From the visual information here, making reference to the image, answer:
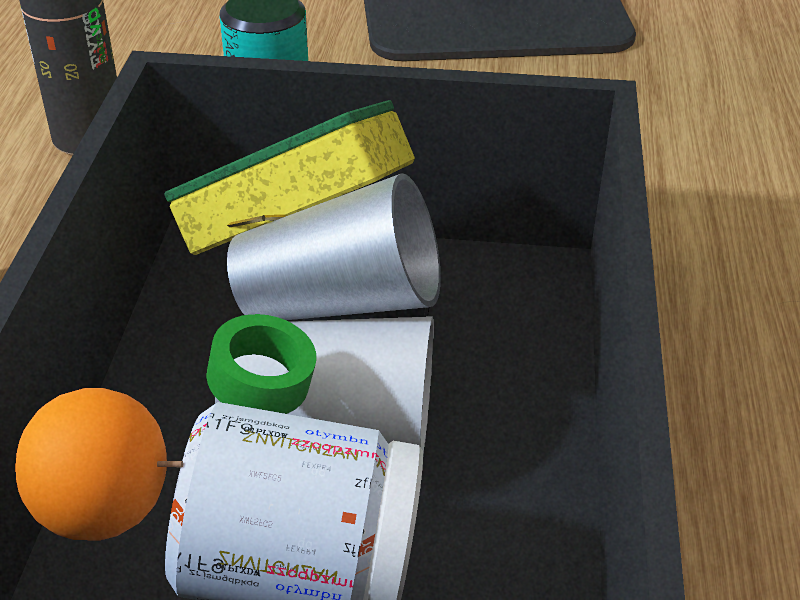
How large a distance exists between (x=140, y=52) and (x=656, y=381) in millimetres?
380

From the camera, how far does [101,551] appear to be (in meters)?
0.553

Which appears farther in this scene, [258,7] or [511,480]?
[258,7]

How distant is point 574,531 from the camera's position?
1.850ft

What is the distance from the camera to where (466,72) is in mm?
668

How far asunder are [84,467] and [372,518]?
112mm

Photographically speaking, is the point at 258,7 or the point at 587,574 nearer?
the point at 587,574

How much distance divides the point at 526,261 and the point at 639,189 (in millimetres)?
150

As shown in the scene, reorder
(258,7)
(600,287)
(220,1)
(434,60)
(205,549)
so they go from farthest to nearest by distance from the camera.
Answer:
(220,1)
(434,60)
(258,7)
(600,287)
(205,549)

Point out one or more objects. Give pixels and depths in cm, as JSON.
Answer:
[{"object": "cup", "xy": [340, 257], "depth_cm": 54.3}]

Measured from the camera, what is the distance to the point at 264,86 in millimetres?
677

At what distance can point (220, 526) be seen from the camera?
1.447ft

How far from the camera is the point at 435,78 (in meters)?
0.662

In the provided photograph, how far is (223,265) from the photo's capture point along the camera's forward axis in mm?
716

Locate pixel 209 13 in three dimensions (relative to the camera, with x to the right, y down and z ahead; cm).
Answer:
(-16.3, -24.5, 97.4)

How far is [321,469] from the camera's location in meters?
0.451

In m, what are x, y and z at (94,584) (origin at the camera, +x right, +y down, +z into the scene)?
(-0.145, 0.135, 0.539)

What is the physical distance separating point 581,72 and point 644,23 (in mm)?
104
